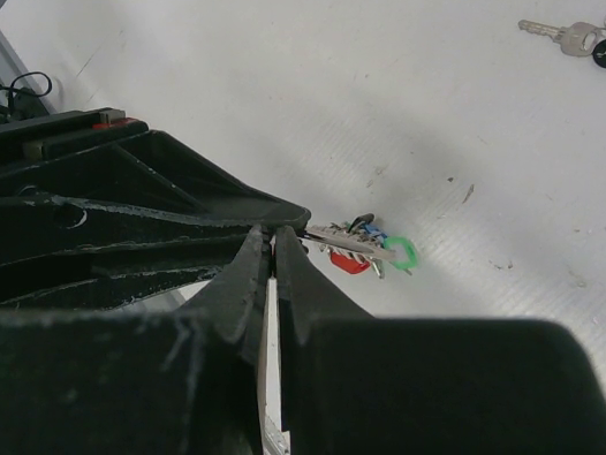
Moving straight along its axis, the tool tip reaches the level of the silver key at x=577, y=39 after 7.7 inches.
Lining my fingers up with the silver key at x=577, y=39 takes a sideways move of 8.4 inches right.
